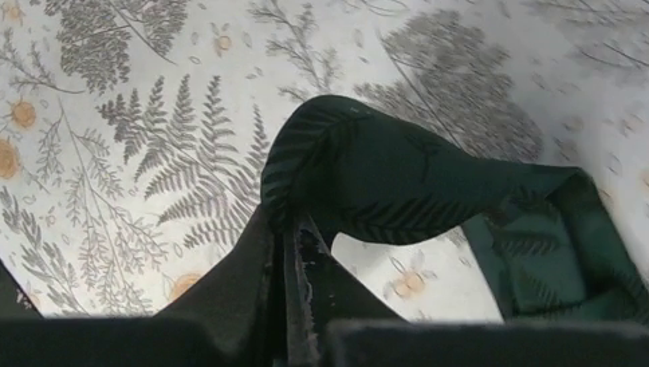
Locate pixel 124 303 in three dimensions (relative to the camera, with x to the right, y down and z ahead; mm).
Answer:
(-132, 78, 377)

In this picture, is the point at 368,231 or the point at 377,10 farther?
the point at 377,10

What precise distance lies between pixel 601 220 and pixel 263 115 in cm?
17.2

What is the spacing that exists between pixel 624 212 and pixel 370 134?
0.581 ft

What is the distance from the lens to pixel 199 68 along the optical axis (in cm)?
32.3

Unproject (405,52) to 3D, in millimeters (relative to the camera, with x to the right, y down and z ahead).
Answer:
(39, -64, 283)

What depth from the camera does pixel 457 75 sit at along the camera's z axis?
27.8cm

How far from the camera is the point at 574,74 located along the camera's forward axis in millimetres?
261

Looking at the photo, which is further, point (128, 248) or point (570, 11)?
point (128, 248)

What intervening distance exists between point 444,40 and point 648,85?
0.088 metres

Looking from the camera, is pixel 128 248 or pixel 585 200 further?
pixel 128 248

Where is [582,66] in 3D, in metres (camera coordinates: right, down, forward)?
(0.113, -0.052, 0.259)

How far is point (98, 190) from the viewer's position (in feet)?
1.201

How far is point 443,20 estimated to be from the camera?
10.79 inches

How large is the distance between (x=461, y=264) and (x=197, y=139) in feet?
0.526

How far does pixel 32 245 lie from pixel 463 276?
0.950 ft

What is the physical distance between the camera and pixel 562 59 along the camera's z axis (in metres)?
0.262

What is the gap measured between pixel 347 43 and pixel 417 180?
6.09 inches

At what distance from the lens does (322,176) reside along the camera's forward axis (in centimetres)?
13.8

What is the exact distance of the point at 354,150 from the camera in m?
0.140

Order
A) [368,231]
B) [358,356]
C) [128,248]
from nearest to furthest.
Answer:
[358,356] < [368,231] < [128,248]

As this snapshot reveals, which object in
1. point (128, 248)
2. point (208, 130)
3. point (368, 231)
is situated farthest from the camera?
point (128, 248)

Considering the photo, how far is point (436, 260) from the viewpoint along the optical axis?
0.301 metres
